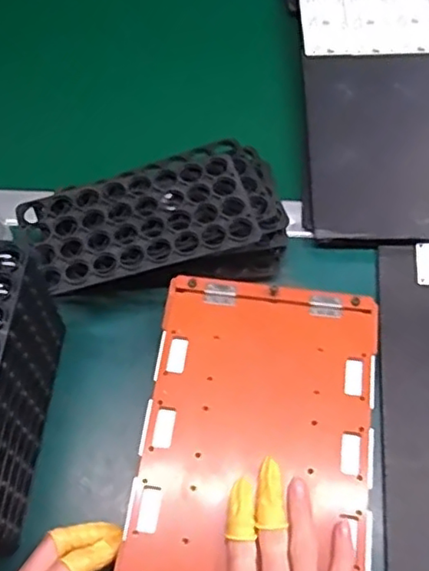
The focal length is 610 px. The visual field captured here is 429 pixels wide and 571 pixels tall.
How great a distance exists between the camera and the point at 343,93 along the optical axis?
657mm

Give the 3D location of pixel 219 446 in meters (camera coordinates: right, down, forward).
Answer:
(0.003, 0.117, 0.432)

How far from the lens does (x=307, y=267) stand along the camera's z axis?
56.4 cm

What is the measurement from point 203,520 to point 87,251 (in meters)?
0.24

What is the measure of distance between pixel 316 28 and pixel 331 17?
2.4cm

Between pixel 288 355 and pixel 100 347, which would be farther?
pixel 100 347

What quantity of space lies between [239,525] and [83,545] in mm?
108

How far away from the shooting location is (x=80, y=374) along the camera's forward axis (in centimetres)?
50.9

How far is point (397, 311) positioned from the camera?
538 millimetres

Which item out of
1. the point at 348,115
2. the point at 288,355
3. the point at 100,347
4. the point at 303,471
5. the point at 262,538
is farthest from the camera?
the point at 348,115

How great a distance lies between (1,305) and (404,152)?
1.346 feet

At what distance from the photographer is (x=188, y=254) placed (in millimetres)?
520

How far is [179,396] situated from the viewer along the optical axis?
0.45 metres

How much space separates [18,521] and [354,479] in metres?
0.25

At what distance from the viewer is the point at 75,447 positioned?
18.77 inches

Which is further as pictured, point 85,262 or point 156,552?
point 85,262

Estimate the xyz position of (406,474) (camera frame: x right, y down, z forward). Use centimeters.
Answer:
(14.9, 14.8, 47.3)

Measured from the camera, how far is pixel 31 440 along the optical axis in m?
0.46

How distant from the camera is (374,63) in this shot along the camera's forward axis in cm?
67.5

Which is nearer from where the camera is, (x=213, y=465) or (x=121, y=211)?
(x=213, y=465)

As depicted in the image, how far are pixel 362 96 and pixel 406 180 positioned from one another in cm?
11.4

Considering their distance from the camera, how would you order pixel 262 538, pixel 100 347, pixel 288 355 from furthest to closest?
pixel 100 347, pixel 288 355, pixel 262 538

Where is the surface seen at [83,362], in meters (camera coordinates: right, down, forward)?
(-0.113, 0.067, 0.515)
